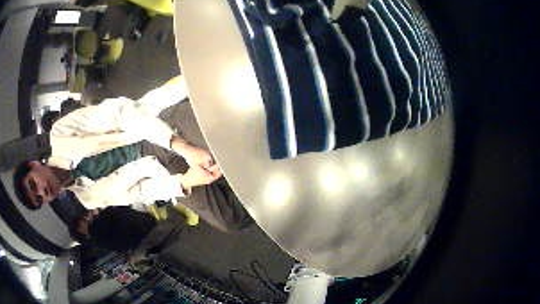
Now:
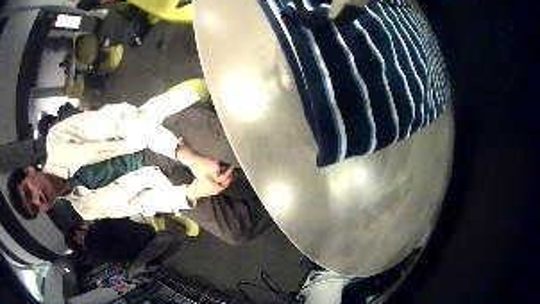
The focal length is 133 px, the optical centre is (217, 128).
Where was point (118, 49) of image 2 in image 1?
[119, 42]
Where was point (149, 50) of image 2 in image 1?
[148, 43]
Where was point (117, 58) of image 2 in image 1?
[117, 51]
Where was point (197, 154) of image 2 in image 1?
[191, 145]
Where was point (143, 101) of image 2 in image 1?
[142, 94]
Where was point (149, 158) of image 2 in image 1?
[147, 149]
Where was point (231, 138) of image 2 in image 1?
[205, 133]
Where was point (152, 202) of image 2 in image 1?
[151, 191]
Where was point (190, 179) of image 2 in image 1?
[185, 169]
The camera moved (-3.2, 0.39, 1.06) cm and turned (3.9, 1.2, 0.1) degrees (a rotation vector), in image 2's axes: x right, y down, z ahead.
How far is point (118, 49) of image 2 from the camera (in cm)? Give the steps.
Same point in image 1: (119, 42)
Lens distortion: too large to triangulate
Estimated depth ~ 165.3 cm
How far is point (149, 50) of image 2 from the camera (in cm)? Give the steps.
Same point in image 1: (148, 43)
Lens distortion: too large to triangulate
Estimated depth ~ 132.3 cm
